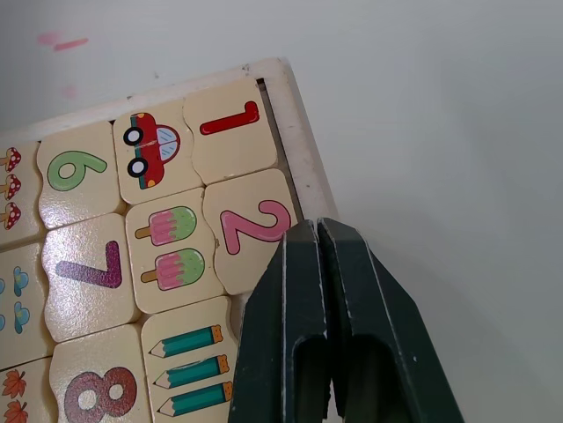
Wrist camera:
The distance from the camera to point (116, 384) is 3.9 inches.
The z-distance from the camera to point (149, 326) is 4.1 inches.
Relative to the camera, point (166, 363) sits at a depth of 3.9 inches.
